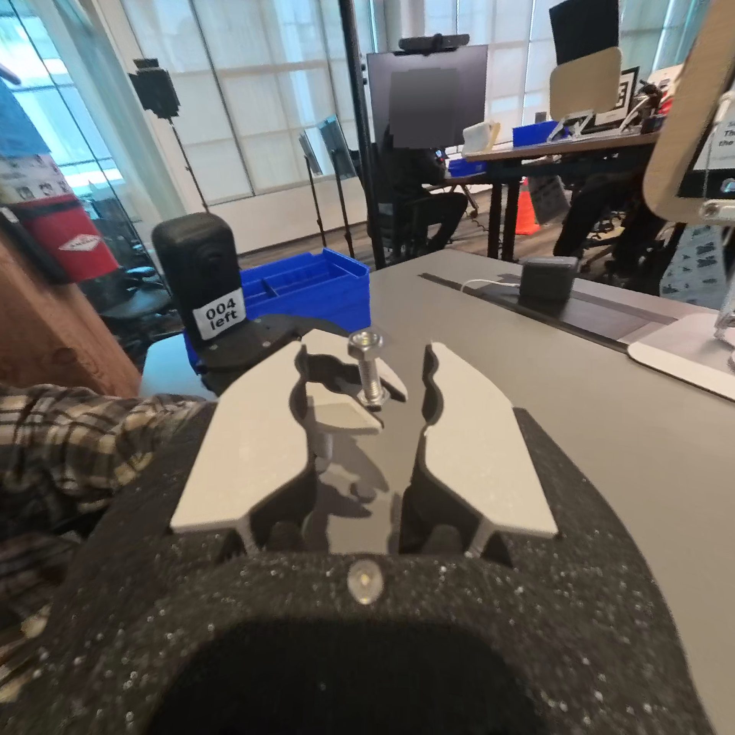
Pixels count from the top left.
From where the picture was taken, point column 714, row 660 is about 16.4 cm away.
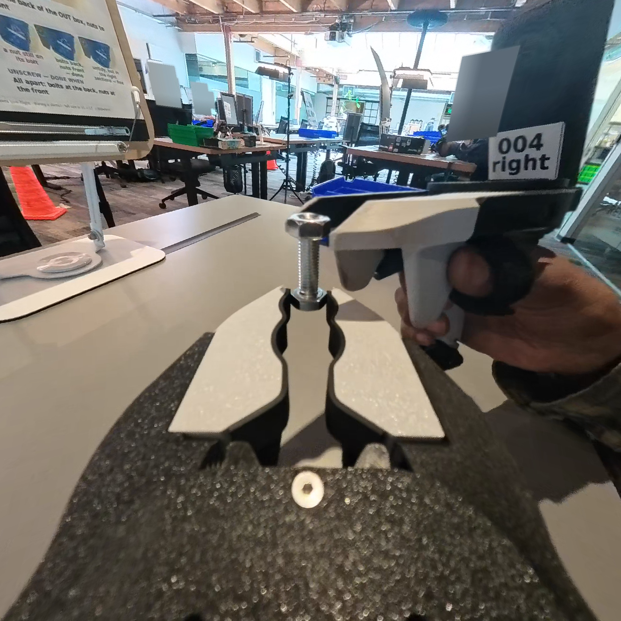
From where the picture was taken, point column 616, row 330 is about 14.4 cm away.
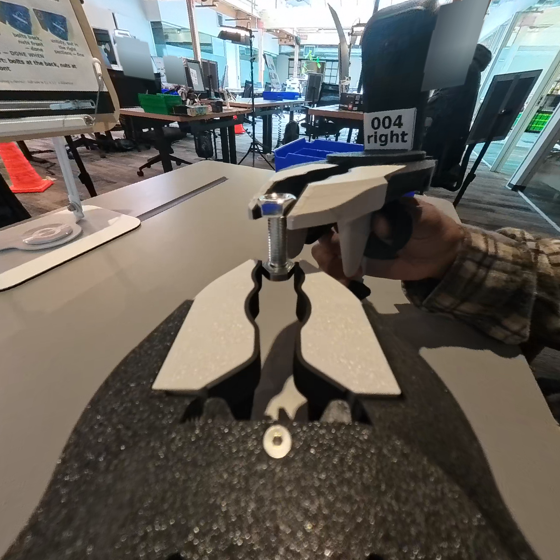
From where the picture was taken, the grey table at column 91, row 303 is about 27.5 cm away.
